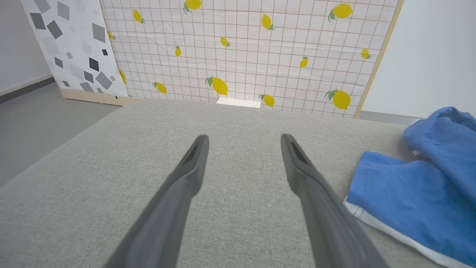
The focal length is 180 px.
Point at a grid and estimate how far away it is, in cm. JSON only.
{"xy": [241, 48], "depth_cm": 81.6}
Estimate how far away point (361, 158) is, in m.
0.249
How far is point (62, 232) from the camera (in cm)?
17.7
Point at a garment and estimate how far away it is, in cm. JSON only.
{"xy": [416, 193], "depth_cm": 18.8}
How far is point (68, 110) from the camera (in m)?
1.145
